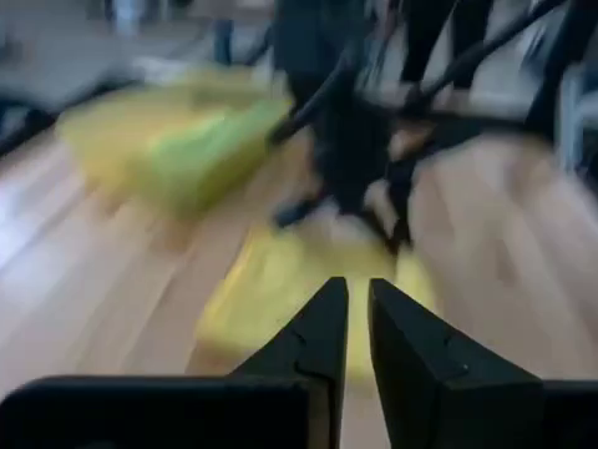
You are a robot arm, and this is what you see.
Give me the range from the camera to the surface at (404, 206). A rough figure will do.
0.35 m
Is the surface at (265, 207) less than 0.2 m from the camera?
No
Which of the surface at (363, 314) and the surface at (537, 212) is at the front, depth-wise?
The surface at (363, 314)
